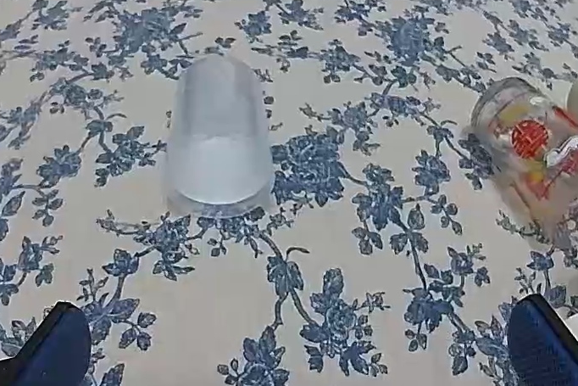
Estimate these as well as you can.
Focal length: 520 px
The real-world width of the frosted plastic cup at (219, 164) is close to 0.052m.
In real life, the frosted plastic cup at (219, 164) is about 0.095m long.
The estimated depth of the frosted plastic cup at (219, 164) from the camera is 0.271m.
